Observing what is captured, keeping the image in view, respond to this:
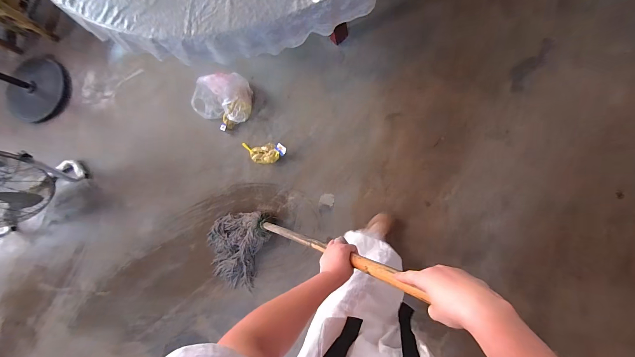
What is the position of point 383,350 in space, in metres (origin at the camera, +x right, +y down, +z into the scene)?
(0.113, 0.296, 0.478)

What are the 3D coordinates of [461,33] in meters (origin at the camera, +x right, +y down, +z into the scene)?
(0.695, -0.702, 1.342)

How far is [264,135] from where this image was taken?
4.717 feet

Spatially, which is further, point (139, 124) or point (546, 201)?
point (139, 124)

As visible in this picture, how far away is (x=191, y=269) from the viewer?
1502mm

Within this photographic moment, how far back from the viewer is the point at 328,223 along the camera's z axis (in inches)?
52.02

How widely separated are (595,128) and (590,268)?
0.62 m

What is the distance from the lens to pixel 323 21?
2.340 feet

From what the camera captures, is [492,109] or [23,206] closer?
[492,109]

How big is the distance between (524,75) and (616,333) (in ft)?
3.90

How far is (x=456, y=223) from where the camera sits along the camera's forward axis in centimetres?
124.9

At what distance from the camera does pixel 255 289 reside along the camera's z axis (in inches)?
54.06

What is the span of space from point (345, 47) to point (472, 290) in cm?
139.9

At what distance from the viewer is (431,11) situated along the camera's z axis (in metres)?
1.40

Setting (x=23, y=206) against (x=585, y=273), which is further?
(x=23, y=206)

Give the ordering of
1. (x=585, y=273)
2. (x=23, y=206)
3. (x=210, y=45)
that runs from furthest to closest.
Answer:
(x=23, y=206)
(x=585, y=273)
(x=210, y=45)

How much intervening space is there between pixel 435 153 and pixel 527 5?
81.2 cm

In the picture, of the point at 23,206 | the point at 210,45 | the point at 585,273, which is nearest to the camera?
the point at 210,45

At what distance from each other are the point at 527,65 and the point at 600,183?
0.62 meters

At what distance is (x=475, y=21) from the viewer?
1314mm

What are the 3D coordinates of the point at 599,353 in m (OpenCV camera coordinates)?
(1.179, 0.732, 1.161)

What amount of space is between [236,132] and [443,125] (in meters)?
1.03

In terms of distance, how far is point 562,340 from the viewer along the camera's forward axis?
1.17 meters
